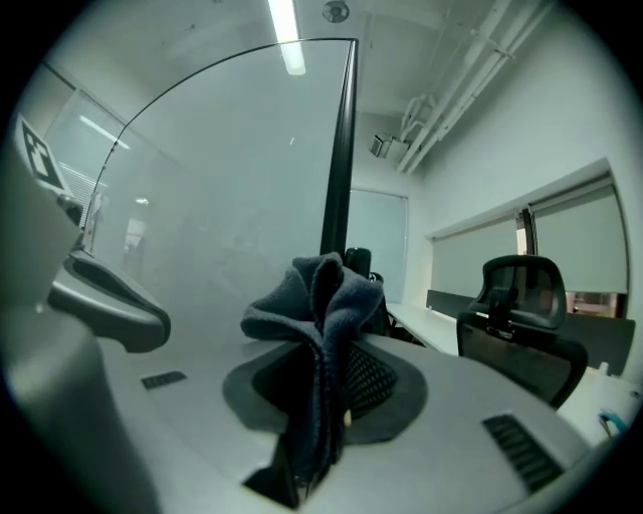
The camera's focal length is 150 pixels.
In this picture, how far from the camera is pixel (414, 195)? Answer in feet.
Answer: Approx. 6.8 ft.
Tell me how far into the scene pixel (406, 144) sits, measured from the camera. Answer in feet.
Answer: Approx. 5.8 ft.
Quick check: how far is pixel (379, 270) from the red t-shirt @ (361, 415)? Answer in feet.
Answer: Not found.
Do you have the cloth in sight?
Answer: Yep.
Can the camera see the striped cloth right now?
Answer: Nope.
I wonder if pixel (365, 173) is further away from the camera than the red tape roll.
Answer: Red tape roll not visible.
